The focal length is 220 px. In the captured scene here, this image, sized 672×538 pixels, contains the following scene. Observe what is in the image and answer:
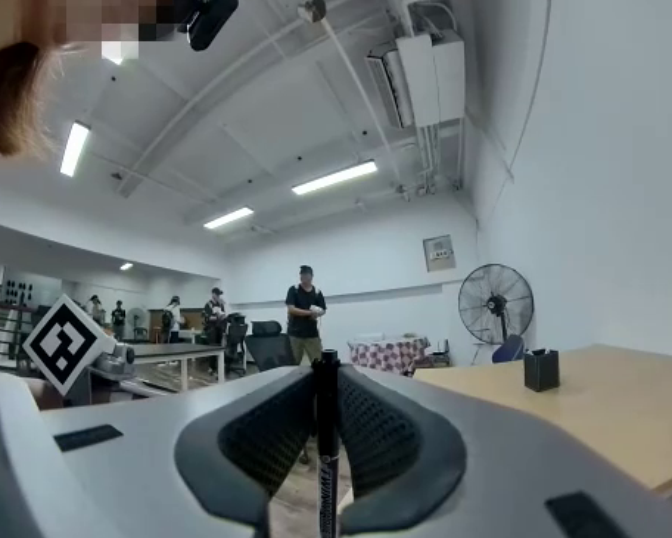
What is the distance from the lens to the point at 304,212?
13.568ft

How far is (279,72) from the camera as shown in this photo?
169.8cm

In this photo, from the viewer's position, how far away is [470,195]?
124.32 inches

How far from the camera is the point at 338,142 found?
2840 mm

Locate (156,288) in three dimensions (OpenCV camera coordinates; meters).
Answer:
(-5.608, 0.668, 5.825)

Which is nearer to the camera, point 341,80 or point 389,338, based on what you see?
point 341,80

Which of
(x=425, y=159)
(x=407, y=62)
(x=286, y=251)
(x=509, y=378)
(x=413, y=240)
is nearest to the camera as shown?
(x=509, y=378)

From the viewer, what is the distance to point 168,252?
4153mm

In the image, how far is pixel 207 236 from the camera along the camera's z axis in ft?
16.322

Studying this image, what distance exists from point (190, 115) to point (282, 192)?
193.8 centimetres

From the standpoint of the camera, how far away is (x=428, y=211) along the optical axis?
3.579m

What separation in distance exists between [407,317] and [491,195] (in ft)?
7.136

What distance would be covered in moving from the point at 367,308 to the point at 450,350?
148.8 centimetres

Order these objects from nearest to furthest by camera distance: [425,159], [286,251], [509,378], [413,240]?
1. [509,378]
2. [425,159]
3. [413,240]
4. [286,251]

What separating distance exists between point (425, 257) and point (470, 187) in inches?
51.62

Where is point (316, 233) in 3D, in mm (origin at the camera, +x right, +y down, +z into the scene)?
(-402, -716, 4450)

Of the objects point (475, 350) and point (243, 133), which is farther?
point (475, 350)

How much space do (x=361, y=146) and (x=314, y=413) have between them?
3219 millimetres

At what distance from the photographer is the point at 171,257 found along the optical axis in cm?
420.9

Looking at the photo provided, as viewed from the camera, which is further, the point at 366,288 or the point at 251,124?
the point at 366,288

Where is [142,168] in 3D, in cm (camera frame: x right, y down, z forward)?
(-321.4, -163.7, 274.5)

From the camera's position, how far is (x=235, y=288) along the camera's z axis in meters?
5.240

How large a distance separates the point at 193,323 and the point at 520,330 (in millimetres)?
6650
